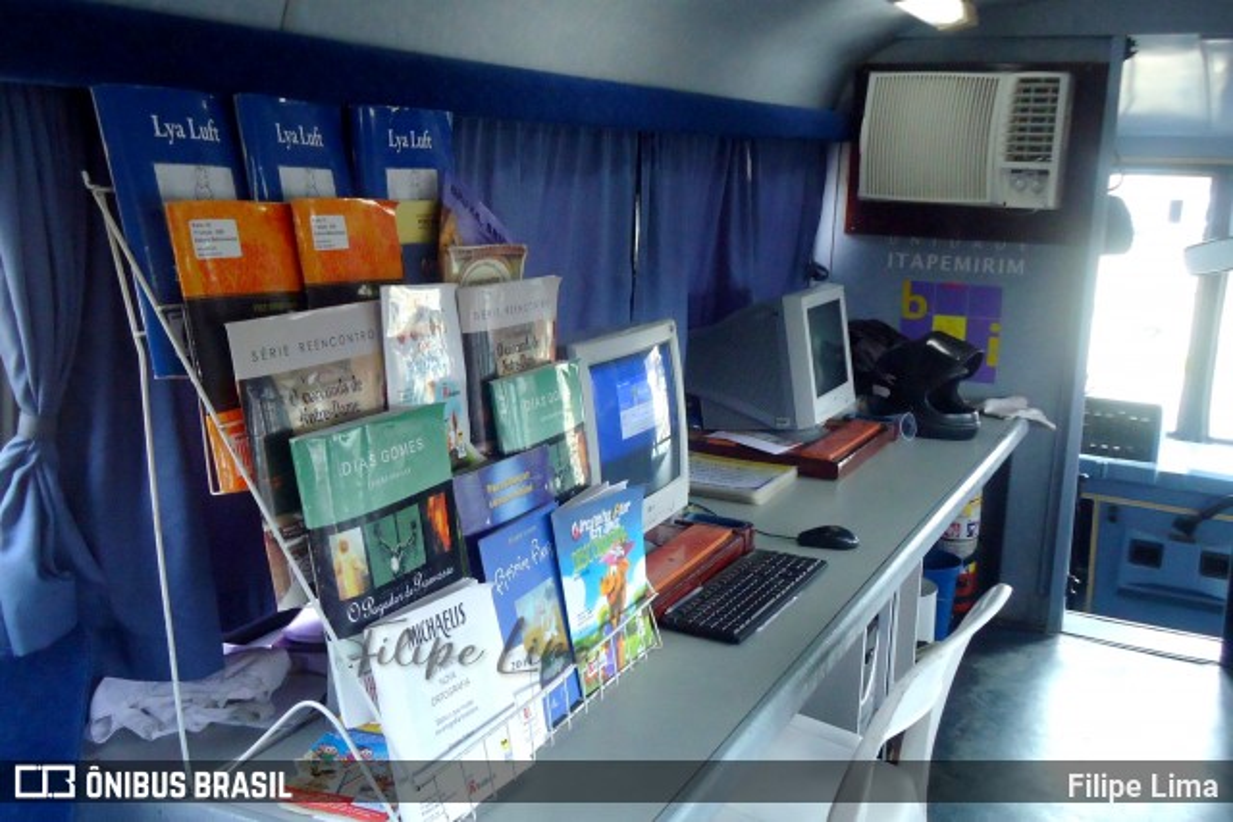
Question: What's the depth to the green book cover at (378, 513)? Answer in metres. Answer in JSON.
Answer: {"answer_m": 1.61}

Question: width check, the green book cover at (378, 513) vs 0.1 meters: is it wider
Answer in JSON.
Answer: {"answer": true}

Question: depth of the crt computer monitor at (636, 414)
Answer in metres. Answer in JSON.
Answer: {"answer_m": 2.17}

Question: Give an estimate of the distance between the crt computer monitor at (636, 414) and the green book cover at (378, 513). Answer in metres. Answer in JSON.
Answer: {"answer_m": 0.62}

